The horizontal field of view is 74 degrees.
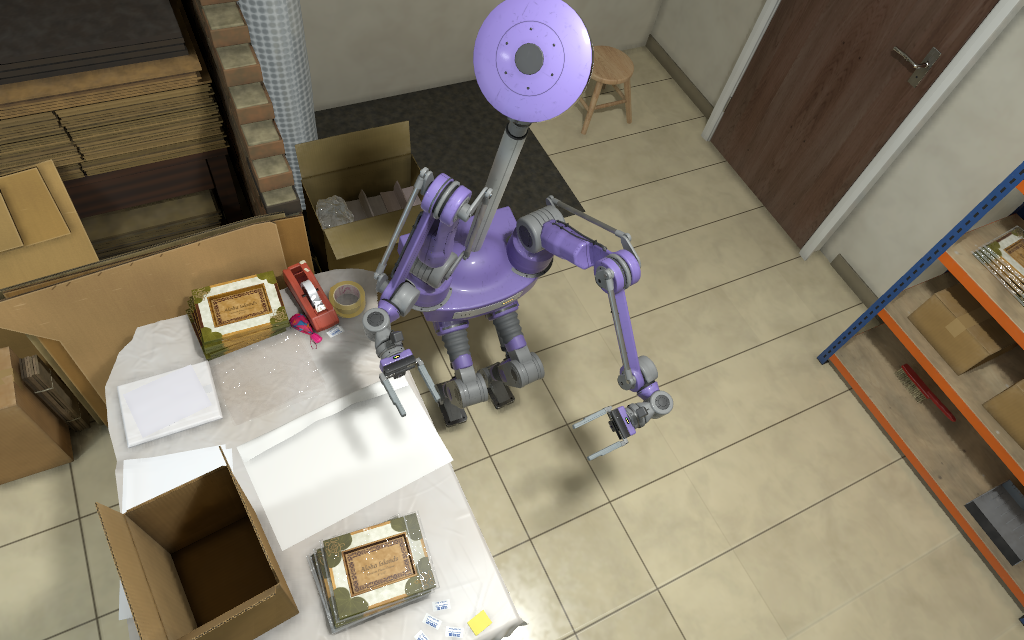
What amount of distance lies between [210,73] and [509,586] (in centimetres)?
208.5

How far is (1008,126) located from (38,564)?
3.533 meters

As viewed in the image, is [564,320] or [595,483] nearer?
[595,483]

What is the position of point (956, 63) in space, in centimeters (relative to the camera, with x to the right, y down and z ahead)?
(154.6, -89.2, 235.7)

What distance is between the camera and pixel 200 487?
147.1cm

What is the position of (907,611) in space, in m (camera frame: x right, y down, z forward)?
(1.406, 1.036, 2.410)

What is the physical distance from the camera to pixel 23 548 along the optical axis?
212.4 cm

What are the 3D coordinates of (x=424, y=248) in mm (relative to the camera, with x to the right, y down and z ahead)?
(-226, -184, 1748)

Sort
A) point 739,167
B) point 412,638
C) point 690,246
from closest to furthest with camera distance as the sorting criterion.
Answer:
point 412,638 < point 690,246 < point 739,167

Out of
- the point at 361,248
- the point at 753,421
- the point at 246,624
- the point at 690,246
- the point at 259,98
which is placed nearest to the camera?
the point at 246,624

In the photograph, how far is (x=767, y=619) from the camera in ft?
7.635

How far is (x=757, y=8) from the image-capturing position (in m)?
3.201

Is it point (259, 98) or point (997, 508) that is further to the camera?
point (997, 508)

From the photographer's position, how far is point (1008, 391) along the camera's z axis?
7.482 ft

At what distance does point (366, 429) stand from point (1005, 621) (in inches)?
93.72

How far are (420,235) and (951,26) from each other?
81.05 inches

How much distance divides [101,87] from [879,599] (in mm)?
3010

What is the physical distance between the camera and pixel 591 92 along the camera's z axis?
3.708 meters

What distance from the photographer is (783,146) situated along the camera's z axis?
3178 mm

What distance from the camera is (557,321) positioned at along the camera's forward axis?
2867mm

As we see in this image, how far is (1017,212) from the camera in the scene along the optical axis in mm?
2428

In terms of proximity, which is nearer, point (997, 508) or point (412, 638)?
point (412, 638)

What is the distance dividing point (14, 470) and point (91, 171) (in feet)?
3.252
